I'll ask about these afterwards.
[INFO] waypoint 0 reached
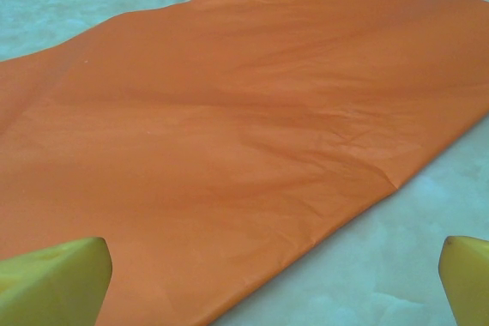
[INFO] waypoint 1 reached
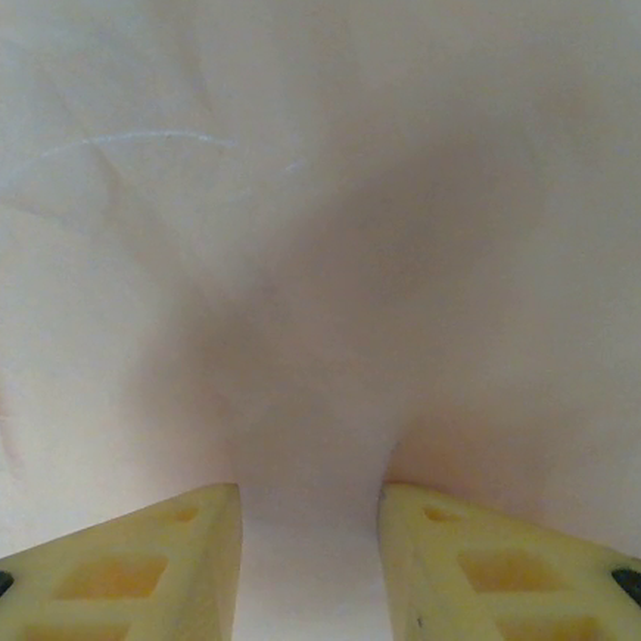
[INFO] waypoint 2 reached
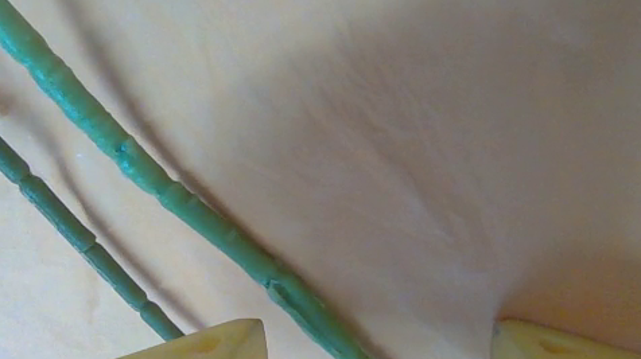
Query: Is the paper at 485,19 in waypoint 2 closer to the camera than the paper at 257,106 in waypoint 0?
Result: yes
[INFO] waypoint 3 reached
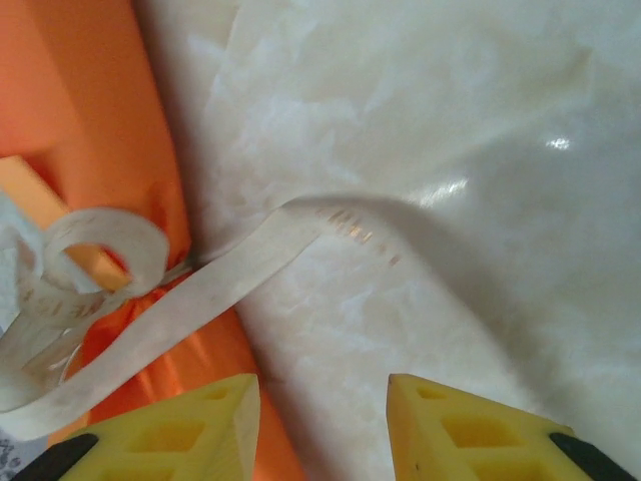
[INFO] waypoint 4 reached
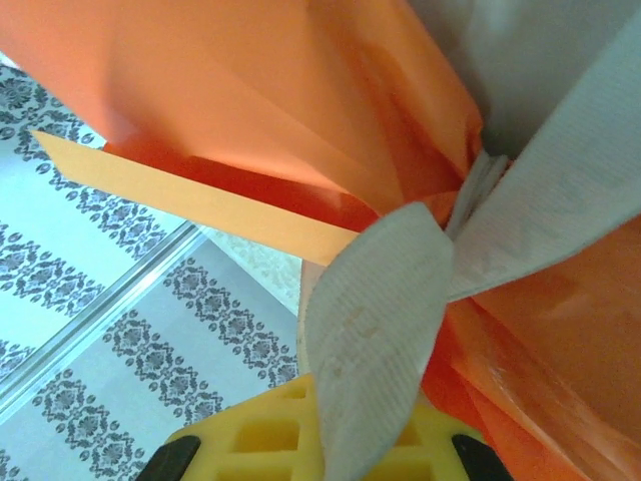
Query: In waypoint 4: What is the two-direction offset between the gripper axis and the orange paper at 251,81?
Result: left 0.5 inches, up 2.7 inches
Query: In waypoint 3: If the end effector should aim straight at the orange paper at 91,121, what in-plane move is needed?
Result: left 3.9 inches, up 1.9 inches
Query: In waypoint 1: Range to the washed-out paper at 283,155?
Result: 2.9 inches
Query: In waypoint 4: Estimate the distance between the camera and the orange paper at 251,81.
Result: 2.6 inches
